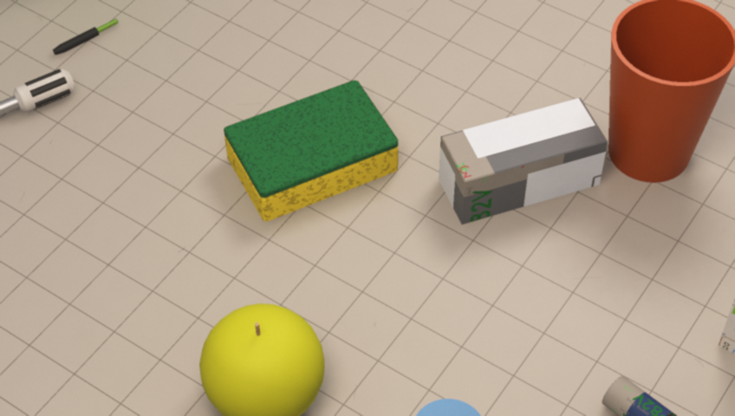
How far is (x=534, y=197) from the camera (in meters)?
0.908

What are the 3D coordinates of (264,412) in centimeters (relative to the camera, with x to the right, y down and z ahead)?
(-5.8, 11.6, 77.0)

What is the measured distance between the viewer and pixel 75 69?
997 millimetres

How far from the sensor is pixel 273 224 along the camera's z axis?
2.972 ft

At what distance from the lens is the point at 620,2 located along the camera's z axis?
103.7 cm

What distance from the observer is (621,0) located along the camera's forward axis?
103.8cm

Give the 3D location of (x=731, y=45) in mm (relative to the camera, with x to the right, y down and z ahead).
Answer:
(231, -103, 863)

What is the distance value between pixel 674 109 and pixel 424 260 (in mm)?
186

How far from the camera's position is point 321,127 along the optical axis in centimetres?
91.7

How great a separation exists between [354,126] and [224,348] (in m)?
0.212

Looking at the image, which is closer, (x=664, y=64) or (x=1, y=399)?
(x=1, y=399)

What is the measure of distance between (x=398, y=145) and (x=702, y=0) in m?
0.290

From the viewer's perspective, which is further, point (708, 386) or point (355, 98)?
point (355, 98)

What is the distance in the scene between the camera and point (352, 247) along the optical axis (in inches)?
35.18

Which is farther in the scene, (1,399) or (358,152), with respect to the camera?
(358,152)

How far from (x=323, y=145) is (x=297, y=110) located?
36 millimetres

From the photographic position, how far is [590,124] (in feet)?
2.945

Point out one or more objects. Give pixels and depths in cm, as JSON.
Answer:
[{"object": "cup", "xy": [659, 108], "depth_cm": 85.7}, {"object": "screwdriver", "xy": [39, 92], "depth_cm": 95.9}]
